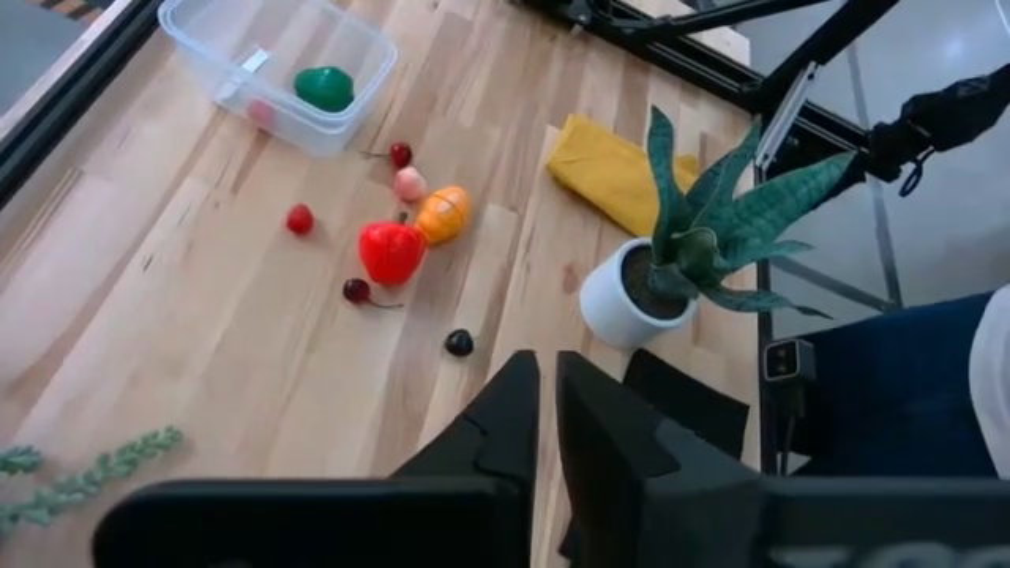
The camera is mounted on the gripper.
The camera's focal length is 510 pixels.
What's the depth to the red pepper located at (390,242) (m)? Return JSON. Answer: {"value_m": 0.441}
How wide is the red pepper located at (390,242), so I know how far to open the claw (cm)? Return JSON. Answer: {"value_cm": 5.6}
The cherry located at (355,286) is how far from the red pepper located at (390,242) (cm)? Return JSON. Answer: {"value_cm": 5.0}
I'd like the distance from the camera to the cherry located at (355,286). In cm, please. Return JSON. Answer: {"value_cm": 44.5}
